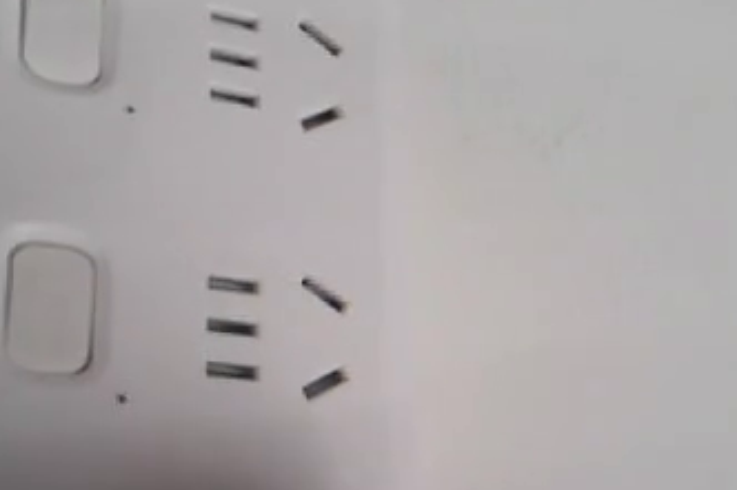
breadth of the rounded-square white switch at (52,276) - 1.1 cm
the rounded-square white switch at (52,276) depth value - 14.0 cm
